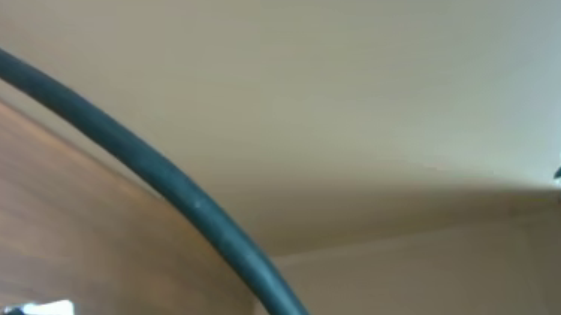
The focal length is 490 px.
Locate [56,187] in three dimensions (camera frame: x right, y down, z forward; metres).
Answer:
(-0.307, 0.044, 0.728)

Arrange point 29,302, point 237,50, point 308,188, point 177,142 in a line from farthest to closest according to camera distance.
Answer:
point 308,188, point 177,142, point 29,302, point 237,50

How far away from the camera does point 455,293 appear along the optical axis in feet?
3.152

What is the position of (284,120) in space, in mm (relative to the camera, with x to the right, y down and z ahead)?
(9, -53, 716)

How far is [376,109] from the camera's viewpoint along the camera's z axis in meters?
0.695

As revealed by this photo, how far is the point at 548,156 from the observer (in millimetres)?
806

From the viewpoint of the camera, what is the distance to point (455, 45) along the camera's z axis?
1.920 ft

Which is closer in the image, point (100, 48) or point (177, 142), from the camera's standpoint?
point (100, 48)

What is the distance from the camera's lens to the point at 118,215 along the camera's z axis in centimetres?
82.4

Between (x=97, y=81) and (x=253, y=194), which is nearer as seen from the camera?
(x=97, y=81)

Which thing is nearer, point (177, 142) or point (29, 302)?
point (29, 302)

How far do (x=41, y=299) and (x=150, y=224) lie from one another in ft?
0.822

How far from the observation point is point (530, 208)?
3.182ft

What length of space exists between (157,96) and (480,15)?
41.9 centimetres

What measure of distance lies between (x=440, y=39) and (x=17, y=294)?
60.4 cm

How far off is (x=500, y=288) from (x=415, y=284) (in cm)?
17.8

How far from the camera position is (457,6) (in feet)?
1.765

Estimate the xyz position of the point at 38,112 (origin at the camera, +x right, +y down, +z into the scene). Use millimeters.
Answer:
(-319, -58, 709)

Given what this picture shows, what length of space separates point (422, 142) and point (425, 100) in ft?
0.366

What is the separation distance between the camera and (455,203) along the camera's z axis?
0.952 m

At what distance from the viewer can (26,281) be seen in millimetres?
649

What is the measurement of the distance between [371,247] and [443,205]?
0.206 m

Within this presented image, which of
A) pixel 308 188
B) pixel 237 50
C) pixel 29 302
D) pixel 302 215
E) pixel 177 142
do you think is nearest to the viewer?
pixel 237 50
